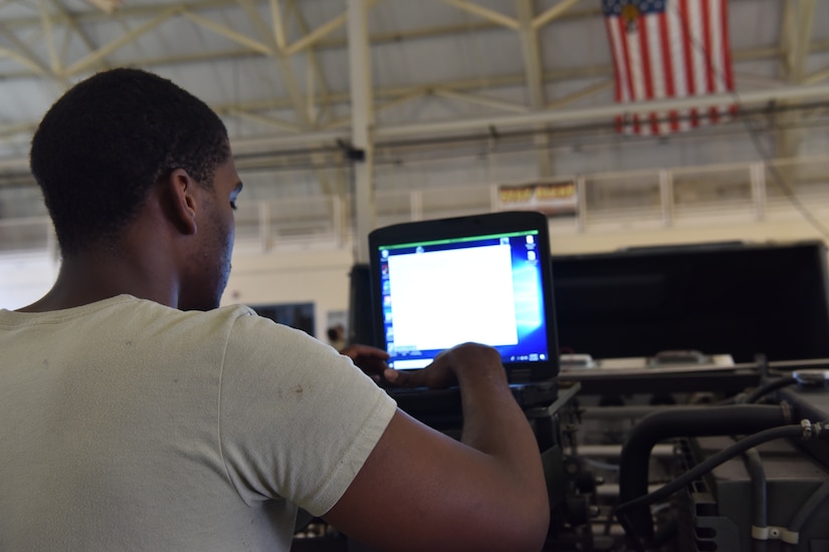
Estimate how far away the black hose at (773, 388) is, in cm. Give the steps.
Edge pixels: (743, 401), (794, 378)
True span ≈ 10.8 cm
Span in the image = √((794 − 743)² + (401 − 378)²) = 56 px
Focal length ≈ 660 px
Depth = focal length × true span ÷ span in the image = 660 × 10.8 ÷ 56 = 127.3 cm
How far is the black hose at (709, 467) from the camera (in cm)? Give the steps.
Edge pixels: (620, 520), (799, 424)
True span ≈ 27.6 cm
Span in the image = √((799 − 620)² + (520 − 424)²) = 203 px
Depth = focal length × true span ÷ span in the image = 660 × 27.6 ÷ 203 = 89.7 cm
